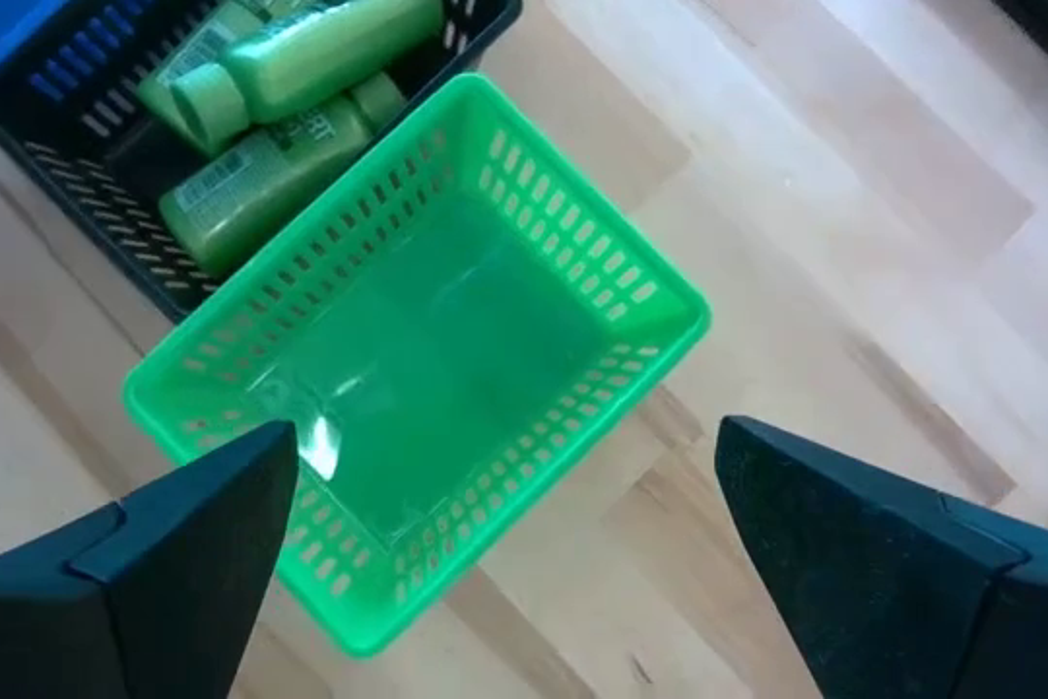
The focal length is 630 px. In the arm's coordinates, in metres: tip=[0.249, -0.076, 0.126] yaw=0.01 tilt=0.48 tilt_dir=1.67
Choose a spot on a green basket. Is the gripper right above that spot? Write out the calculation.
Green basket: at (458, 317)
Spot straight below the gripper: (508, 439)
Error right in the image ≈ -0.020 m
Error up in the image ≈ 0.047 m
Image right, in the arm's axes = (cos(yaw), sin(yaw)) = (cos(0.01), sin(0.01)) = (1.000, 0.010)
Image up, in the arm's axes = (-sin(yaw), cos(yaw)) = (-0.010, 1.000)
Move = error right × image right + error up × image up = -0.020 × (1.000, 0.010) + 0.047 × (-0.010, 1.000) = (-0.020, 0.047) m
Target = tip + move = (0.249, -0.076) + (-0.020, 0.047) = (0.229, -0.029) m
Length of the move = √((-0.020)² + 0.047²) = 0.051 m
Lined up (within 0.02 m)? 0.051 ≥ 0.02, so no
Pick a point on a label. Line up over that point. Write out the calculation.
Label: at (196, 47)
Spot straight below the gripper: (508, 439)
Error right in the image ≈ -0.113 m
Error up in the image ≈ 0.139 m
Image right, in the arm's axes = (cos(yaw), sin(yaw)) = (cos(0.01), sin(0.01)) = (1.000, 0.010)
Image up, in the arm's axes = (-sin(yaw), cos(yaw)) = (-0.010, 1.000)
Move = error right × image right + error up × image up = -0.113 × (1.000, 0.010) + 0.139 × (-0.010, 1.000) = (-0.114, 0.138) m
Target = tip + move = (0.249, -0.076) + (-0.114, 0.138) = (0.135, 0.062) m
Length of the move = √((-0.114)² + 0.138²) = 0.179 m
Lined up before moving (within 0.02 m)? 0.179 ≥ 0.02, so no
